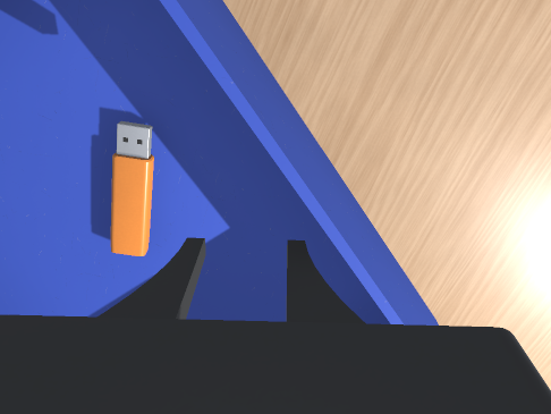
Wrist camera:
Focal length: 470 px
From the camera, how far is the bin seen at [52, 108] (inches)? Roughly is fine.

Approx. 7 in.

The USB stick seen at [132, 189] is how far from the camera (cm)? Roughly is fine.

Approx. 18 cm.

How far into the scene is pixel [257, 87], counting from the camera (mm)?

Approx. 123 mm.

